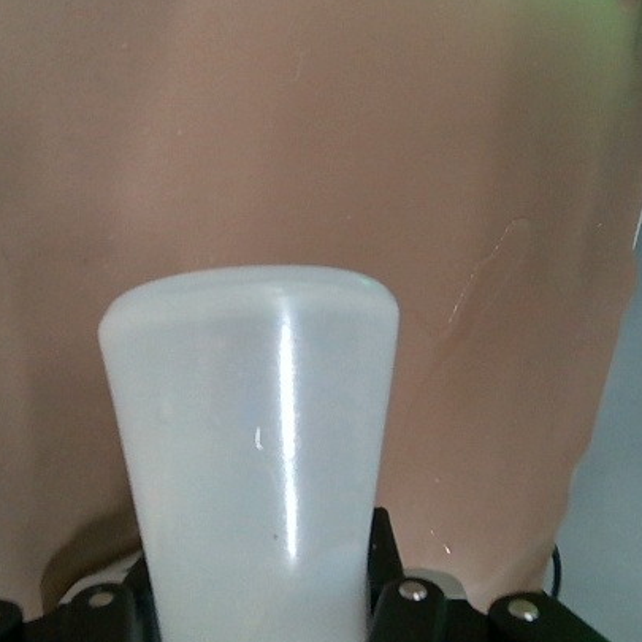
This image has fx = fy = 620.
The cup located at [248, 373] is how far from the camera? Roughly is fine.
approx. 4 inches
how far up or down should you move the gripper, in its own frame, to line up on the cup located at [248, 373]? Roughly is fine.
2 inches up
